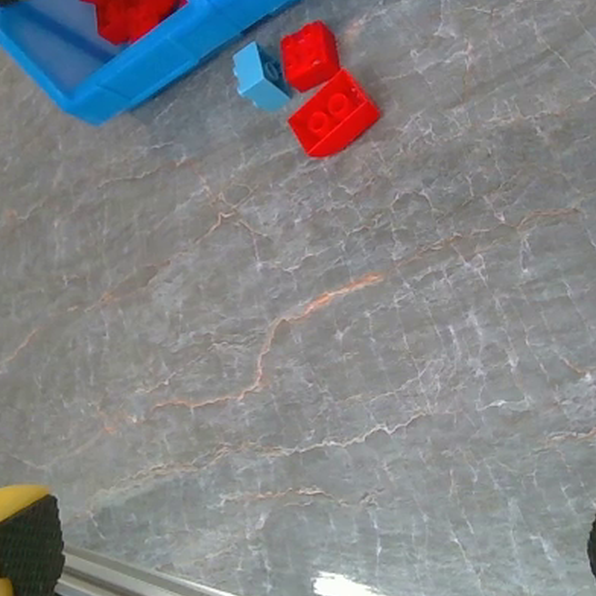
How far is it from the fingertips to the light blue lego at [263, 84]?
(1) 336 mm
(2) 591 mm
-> 1
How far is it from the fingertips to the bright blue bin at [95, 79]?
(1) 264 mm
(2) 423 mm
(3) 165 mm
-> 2
